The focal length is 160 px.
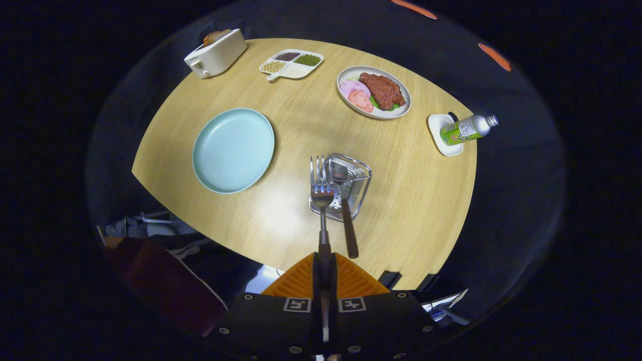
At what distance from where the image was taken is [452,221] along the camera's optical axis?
0.361 metres

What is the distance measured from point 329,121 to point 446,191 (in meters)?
0.372

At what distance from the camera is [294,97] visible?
0.338 meters

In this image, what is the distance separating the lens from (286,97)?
0.336 m

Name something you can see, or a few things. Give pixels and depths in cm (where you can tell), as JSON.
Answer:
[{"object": "wire cutlery holder", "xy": [361, 173]}, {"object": "spoon", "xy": [345, 200]}, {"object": "fork", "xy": [321, 193]}, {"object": "plate", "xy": [233, 150], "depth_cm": 31.6}]

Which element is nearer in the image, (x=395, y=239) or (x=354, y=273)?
(x=354, y=273)

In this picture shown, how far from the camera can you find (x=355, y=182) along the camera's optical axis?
0.336 meters

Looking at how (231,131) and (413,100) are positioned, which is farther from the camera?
(413,100)

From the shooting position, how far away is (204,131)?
11.21 inches

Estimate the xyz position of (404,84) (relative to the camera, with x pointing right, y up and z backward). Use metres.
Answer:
(0.245, 0.363, -0.365)

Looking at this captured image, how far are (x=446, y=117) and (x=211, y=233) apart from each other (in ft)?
2.480

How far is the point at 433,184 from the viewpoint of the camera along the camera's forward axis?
0.358 metres

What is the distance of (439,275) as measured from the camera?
350 mm

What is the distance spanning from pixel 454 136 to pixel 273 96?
48.3 cm

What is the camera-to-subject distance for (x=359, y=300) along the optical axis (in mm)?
63

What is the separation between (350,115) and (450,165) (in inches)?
12.67

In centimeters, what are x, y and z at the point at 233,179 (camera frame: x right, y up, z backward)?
(-19.3, 1.9, -31.2)

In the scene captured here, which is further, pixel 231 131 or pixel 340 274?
pixel 231 131
